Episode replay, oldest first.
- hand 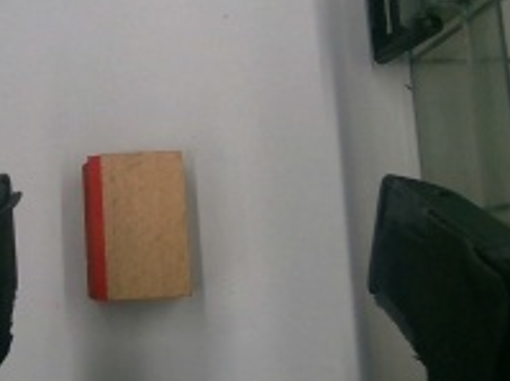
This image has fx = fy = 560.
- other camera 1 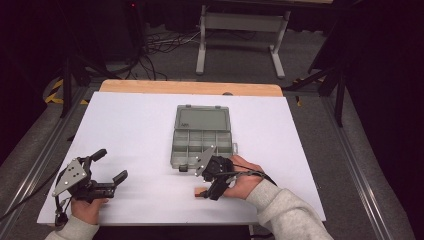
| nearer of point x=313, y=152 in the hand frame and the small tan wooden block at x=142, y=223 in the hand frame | The small tan wooden block at x=142, y=223 in the hand frame. |
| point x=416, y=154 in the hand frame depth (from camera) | 6.5 inches. |
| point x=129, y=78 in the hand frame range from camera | 5.9 inches. |
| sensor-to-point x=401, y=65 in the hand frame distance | 6.6 inches. |
